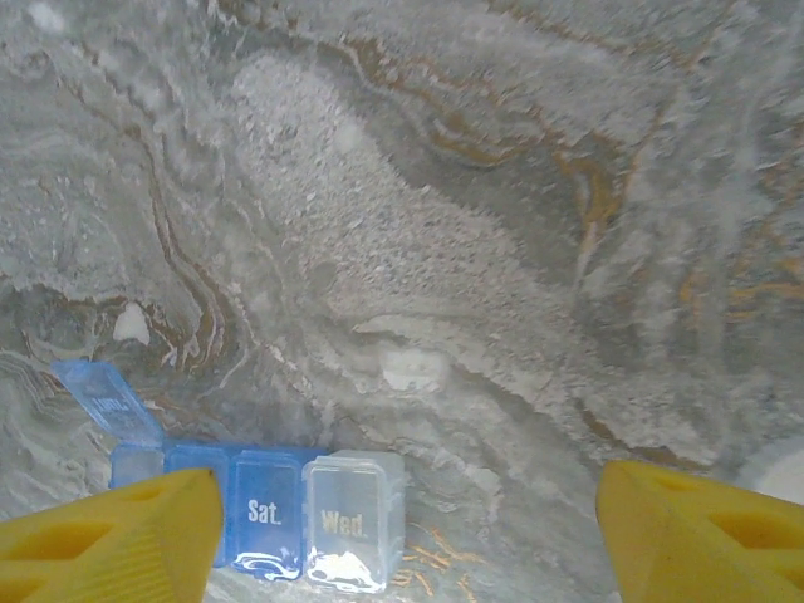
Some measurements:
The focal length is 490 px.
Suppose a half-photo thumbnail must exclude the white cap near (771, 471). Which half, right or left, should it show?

Left

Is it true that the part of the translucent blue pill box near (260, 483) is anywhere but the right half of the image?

Yes

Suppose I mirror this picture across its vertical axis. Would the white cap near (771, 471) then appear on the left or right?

Left

